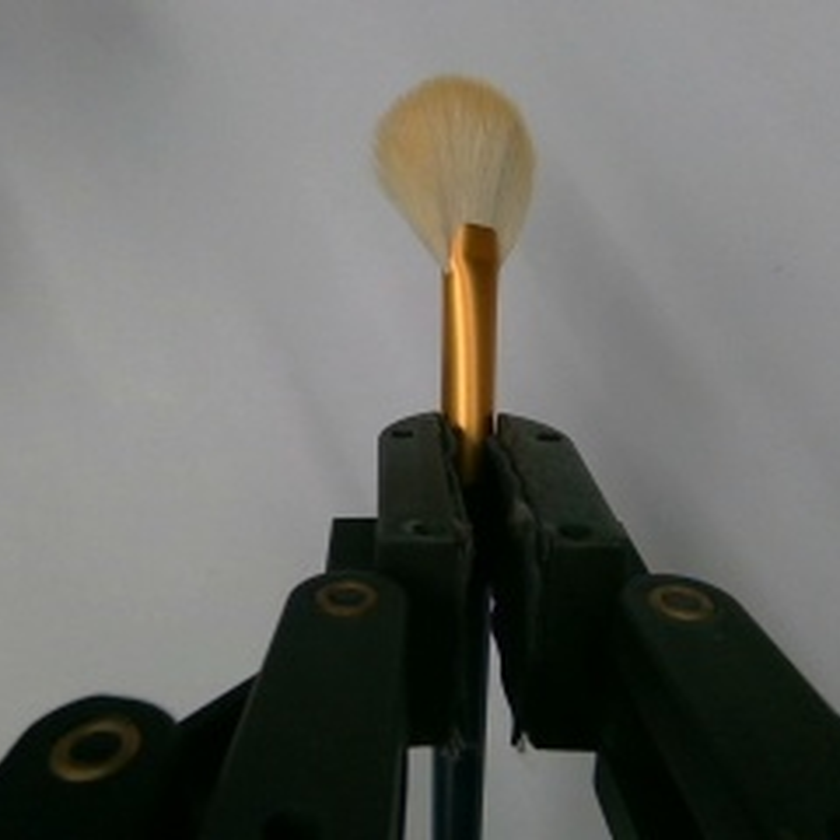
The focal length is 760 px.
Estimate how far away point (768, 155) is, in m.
0.185
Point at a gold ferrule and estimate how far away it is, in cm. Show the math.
Location: (470, 274)
Endpoints: (465, 481), (473, 225)
Apparent size = sqrt((473 - 465)^2 + (481 - 225)^2) = 256 px
Actual size: about 3.0 cm
Distance from the camera = focal length * actual size / apparent size = 760 * 3.0 / 256 = 8.9 cm
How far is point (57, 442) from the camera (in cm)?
18.3
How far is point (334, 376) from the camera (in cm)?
18.0
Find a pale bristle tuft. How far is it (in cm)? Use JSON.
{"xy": [456, 155], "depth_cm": 8.9}
